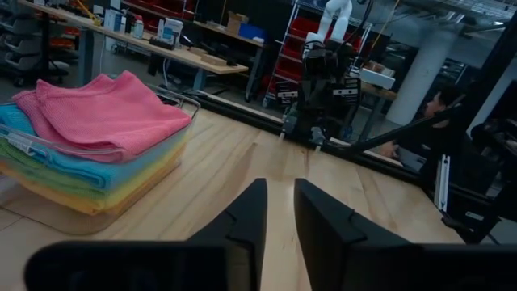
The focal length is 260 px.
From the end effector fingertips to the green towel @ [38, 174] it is 286 mm.
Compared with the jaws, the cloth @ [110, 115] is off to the left.
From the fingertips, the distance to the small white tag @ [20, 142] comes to 286 mm.
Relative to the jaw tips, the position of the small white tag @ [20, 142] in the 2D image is higher.
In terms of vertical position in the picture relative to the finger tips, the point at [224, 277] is further down.
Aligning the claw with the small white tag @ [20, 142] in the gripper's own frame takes 246 mm left and 26 mm down.
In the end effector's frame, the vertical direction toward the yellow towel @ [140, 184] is down.
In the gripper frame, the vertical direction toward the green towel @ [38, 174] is down.
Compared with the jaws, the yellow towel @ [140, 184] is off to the left.
